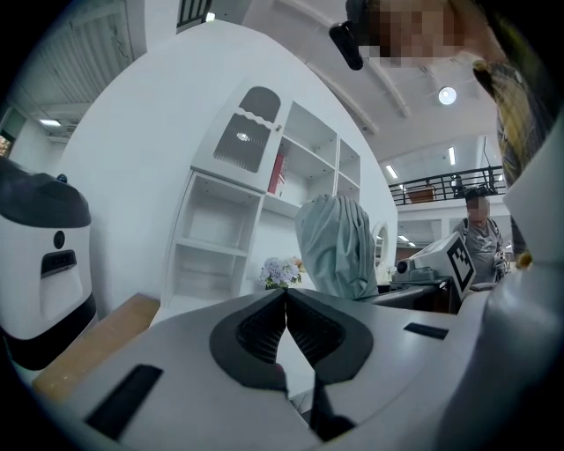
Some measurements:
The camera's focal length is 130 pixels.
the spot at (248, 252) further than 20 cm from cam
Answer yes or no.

Yes.

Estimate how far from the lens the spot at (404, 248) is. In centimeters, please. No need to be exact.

456 cm.

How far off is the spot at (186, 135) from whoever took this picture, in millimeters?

556 mm.

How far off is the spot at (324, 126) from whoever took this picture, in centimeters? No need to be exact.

76 cm.

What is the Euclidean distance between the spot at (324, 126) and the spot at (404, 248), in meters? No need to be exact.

6.51 m.

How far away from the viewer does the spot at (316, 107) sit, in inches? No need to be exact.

42 in.

